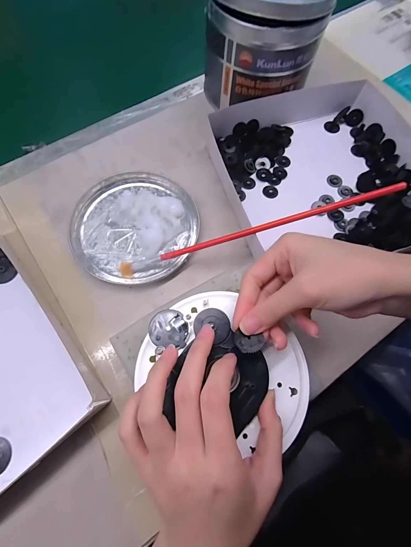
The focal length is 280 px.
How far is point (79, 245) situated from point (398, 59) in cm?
51.0

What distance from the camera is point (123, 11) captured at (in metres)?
0.631

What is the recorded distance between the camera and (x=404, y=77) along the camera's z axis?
387 millimetres

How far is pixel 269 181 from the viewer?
0.315m

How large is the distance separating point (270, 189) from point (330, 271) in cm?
17.5

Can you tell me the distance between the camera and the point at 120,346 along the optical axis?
0.727 feet

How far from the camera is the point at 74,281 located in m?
0.268

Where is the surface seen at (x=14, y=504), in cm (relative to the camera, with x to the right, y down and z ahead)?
(-14.3, 17.2, 20.6)

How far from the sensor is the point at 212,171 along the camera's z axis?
320mm

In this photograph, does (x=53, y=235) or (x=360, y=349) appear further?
(x=53, y=235)

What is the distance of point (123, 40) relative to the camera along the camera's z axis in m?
0.673

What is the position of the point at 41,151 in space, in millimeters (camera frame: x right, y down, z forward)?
(-192, -144, 324)

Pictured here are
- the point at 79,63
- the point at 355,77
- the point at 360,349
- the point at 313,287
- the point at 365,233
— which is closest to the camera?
the point at 313,287

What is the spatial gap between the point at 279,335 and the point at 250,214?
0.528 feet

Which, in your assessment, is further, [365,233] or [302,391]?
[365,233]

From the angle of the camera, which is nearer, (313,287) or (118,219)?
(313,287)

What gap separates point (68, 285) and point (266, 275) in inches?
7.50

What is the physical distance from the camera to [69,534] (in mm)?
203

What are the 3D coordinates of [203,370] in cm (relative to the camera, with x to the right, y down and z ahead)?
(-0.1, 5.8, 16.5)

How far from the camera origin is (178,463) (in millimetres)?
149

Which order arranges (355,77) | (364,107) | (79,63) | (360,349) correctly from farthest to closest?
(79,63) > (355,77) > (364,107) > (360,349)

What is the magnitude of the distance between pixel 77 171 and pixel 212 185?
0.153 meters

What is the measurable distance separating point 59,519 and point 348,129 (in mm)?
484
